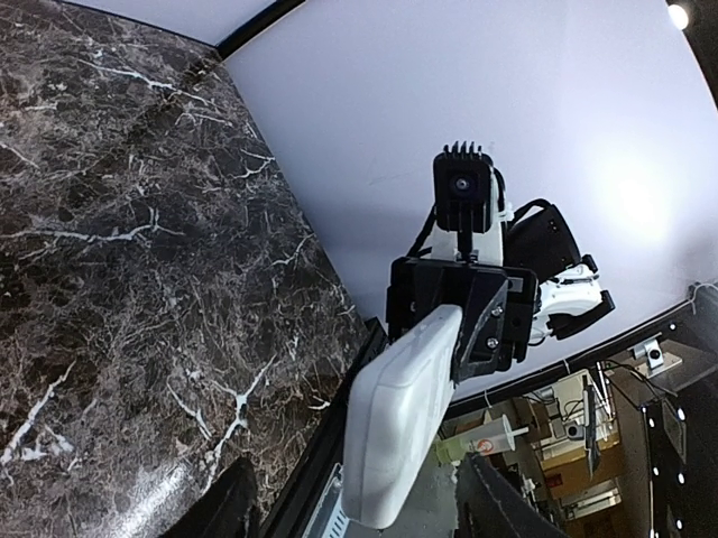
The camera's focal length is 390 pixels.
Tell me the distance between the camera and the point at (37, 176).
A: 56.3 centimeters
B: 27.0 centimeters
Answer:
B: 27.0 centimeters
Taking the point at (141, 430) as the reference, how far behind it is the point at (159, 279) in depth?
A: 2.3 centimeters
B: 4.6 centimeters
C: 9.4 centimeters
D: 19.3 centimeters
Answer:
C: 9.4 centimeters
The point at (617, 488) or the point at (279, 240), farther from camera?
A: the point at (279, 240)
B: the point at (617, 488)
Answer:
B: the point at (617, 488)
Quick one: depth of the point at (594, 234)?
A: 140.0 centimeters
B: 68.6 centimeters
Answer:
B: 68.6 centimeters
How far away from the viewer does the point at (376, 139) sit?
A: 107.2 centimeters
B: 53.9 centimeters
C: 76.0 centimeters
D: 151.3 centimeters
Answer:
C: 76.0 centimeters
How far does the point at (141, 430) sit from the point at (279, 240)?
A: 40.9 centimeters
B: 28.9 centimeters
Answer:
A: 40.9 centimeters
